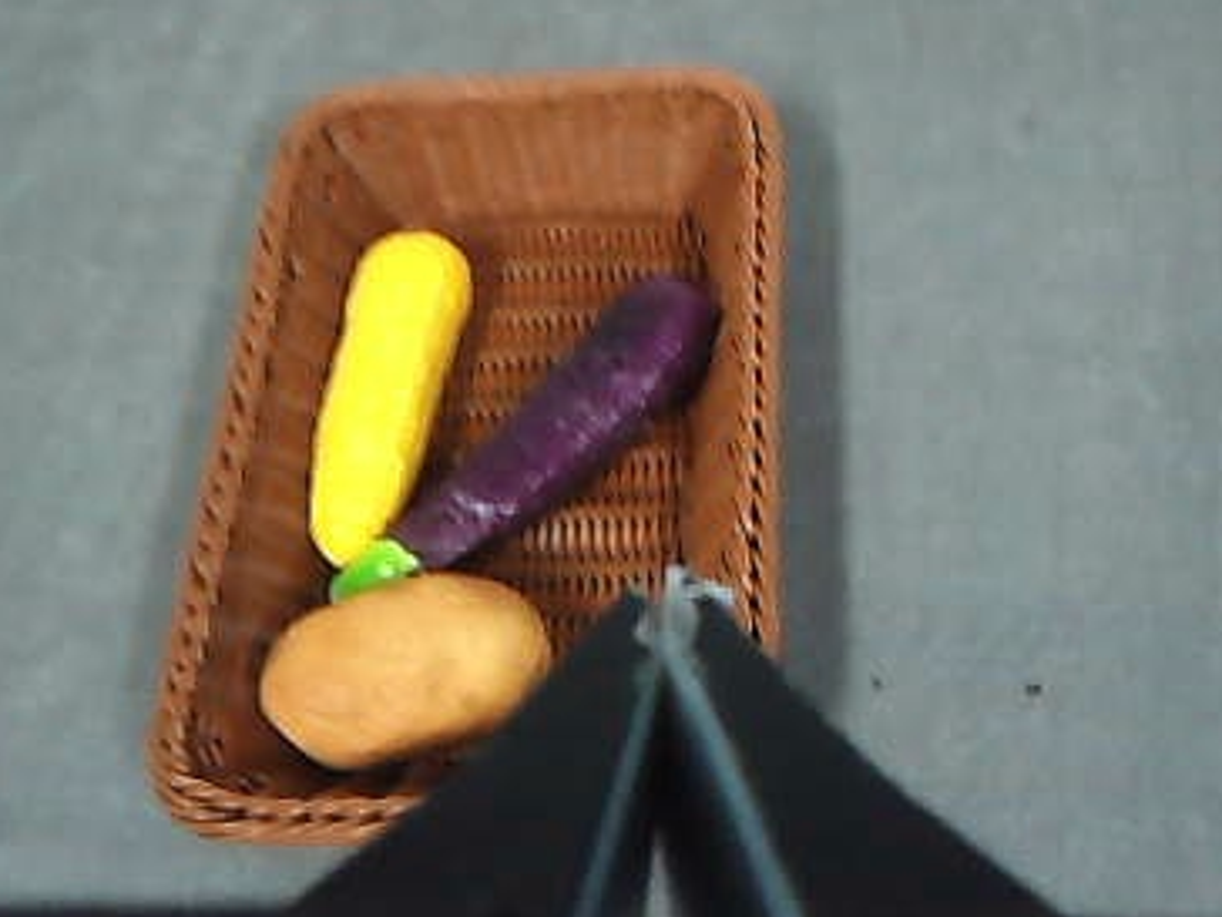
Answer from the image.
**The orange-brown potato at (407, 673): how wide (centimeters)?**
5.4 centimeters

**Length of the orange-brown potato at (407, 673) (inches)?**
Best guess, 3.6 inches.

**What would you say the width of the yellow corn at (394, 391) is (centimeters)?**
Roughly 4.1 centimeters.

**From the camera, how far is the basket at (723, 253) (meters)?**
Depth: 0.569 meters.

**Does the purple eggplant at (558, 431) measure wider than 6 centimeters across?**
No

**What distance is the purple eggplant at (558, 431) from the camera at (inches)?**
I'd estimate 20.6 inches.

